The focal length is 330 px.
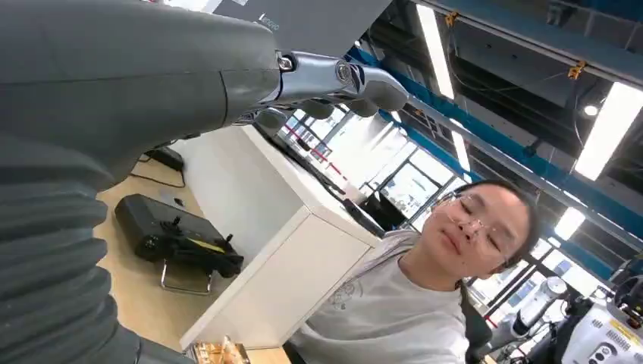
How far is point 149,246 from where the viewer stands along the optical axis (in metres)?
0.45

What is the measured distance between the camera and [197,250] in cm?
48.1

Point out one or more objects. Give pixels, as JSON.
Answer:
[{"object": "white box", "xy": [258, 228]}]

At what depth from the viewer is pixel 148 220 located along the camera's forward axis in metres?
0.47
